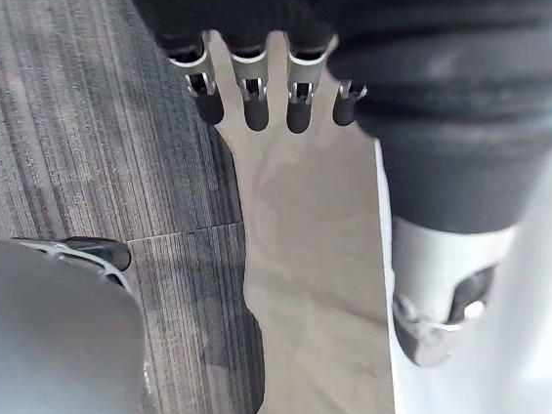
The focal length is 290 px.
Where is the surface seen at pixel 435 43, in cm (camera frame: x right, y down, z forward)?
(2.1, -2.1, 3.9)

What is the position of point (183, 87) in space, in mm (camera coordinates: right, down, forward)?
(-174, -225, 560)

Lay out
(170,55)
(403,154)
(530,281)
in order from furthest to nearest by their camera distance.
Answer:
(530,281) > (170,55) > (403,154)

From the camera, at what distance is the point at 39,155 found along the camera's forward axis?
489 mm

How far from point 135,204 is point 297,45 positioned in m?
0.522

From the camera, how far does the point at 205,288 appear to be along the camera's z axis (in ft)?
1.938

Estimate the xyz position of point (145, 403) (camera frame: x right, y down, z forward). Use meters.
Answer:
(-0.253, 0.380, 0.560)

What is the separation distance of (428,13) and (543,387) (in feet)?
0.695

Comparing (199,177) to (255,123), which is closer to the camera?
(255,123)

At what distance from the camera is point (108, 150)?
523 millimetres

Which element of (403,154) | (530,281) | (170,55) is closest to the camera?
(403,154)

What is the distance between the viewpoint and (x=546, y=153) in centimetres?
4.2

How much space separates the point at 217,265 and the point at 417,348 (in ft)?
1.849

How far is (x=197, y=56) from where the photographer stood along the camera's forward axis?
10.5 centimetres

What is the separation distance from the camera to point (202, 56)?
0.348ft

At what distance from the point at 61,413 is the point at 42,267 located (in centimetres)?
7.2

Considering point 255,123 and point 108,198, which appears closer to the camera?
point 255,123

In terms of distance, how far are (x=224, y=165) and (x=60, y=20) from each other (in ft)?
1.160

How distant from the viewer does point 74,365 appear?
0.489ft

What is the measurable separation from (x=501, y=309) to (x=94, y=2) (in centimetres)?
69.0

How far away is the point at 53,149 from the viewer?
0.495 meters

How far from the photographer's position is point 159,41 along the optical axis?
0.087 metres
